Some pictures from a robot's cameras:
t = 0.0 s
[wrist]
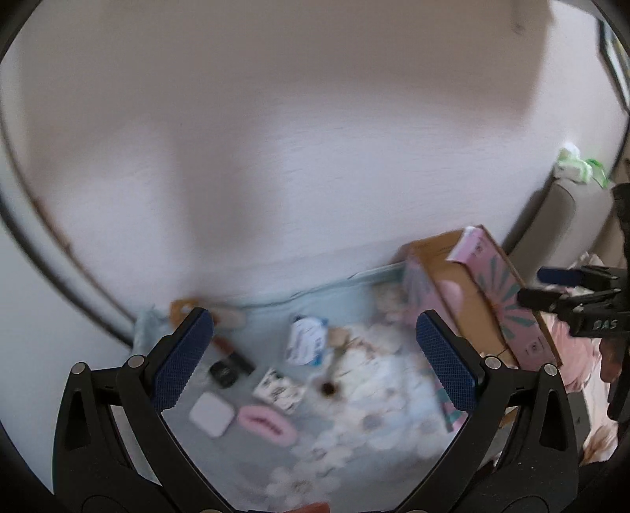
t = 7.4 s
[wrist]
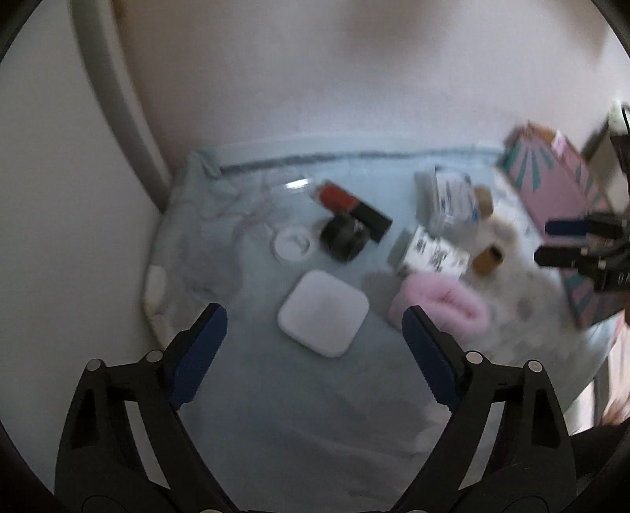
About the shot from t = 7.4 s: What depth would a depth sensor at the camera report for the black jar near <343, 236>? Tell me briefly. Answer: The depth is 9.0 inches.
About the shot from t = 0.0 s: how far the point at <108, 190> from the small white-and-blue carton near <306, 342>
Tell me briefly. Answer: 14.2 inches or so.
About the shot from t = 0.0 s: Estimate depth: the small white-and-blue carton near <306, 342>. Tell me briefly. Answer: Somewhere near 15.0 inches.
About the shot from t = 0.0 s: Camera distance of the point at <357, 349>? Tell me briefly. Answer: The depth is 14.6 inches.
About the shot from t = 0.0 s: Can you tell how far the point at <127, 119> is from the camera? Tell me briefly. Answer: I'd say 6.1 inches.
